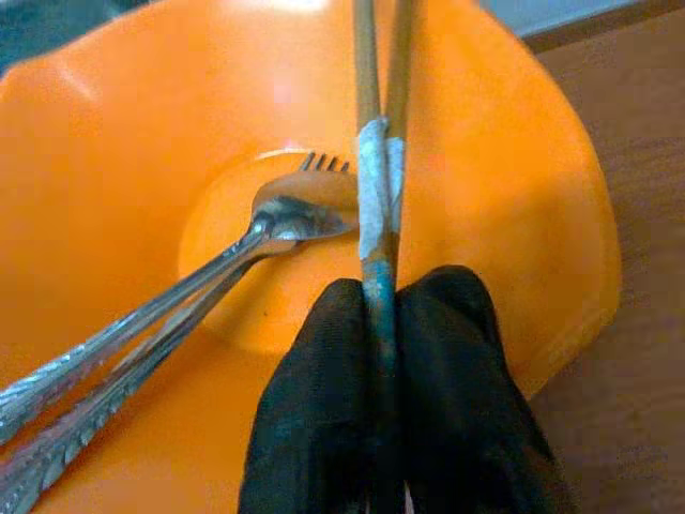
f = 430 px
> I need to know: is the surface at (510, 230) nearer the camera than the surface at (395, 366) is? True or false?
false
> The surface at (85, 393) is how far from the camera, in millimetres?
134 mm
> depth from camera for the spoon seen at (284, 213)
(Unit: millimetres)
(Use "none" if it's out of view.)
160 mm
